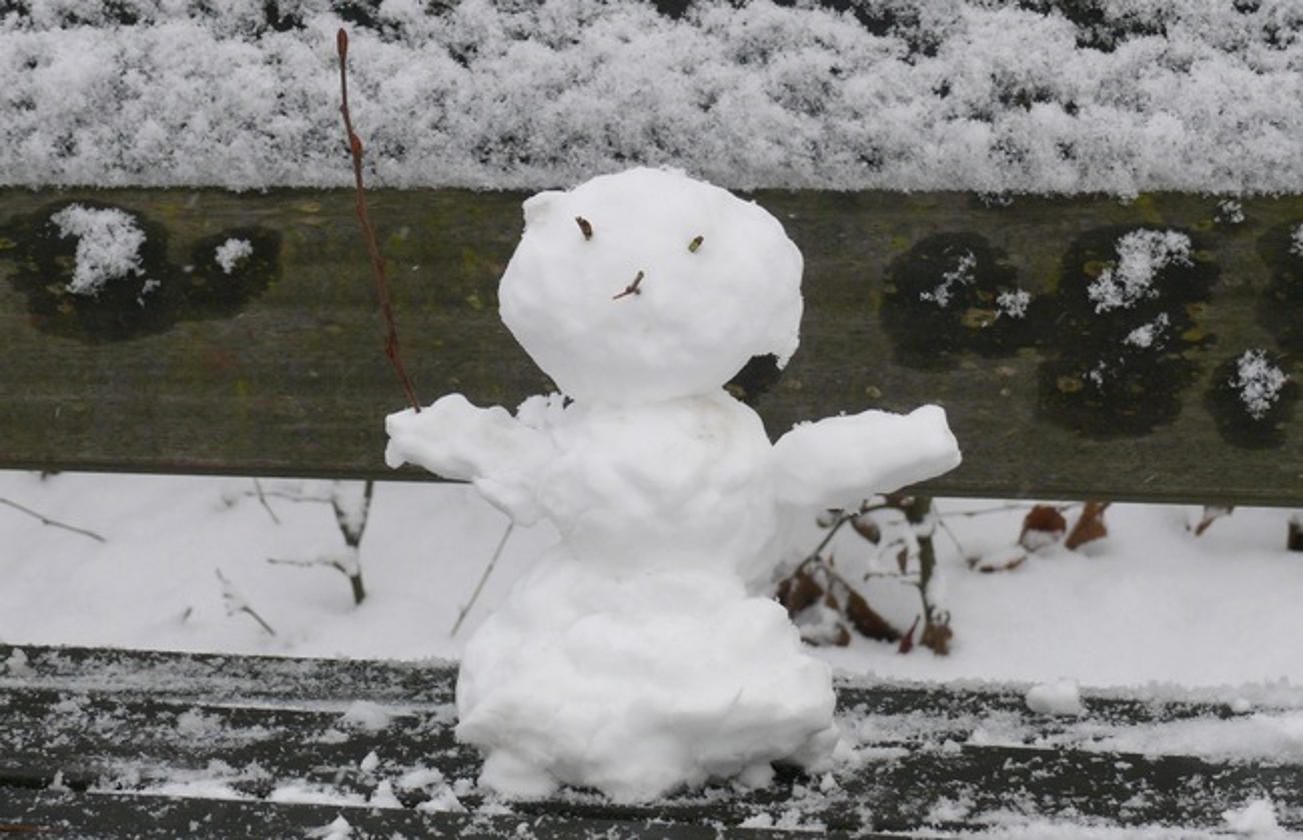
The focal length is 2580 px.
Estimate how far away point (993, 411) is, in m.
1.271
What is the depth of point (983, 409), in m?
1.271
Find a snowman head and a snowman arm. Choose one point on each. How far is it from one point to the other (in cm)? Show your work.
Snowman head: at (648, 285), depth ≈ 102.2 cm
Snowman arm: at (862, 456), depth ≈ 105.7 cm
Offset in the image plane ≈ 11.1 cm
Depth offset = 105.7 - 102.2 = 3.5 cm
Distance = √(offset in the image plane² + depth offset²) = √(11.1² + 3.5²) = 11.6 cm
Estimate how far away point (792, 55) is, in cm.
120.8
